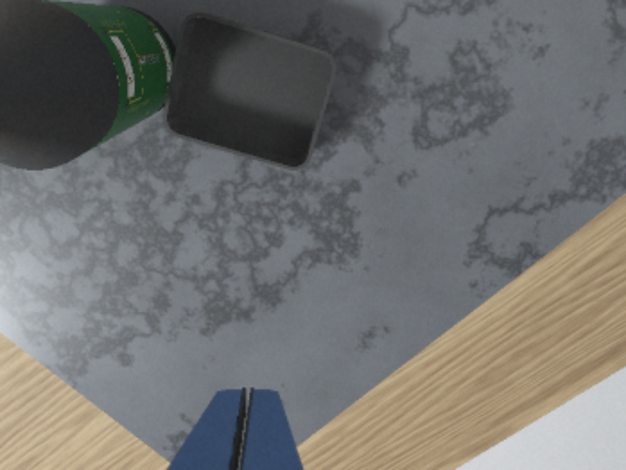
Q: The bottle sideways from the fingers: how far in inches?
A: 3.4 left
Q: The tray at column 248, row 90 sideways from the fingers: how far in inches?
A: 0.9 left
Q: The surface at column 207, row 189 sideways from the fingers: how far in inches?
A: 2.1 left
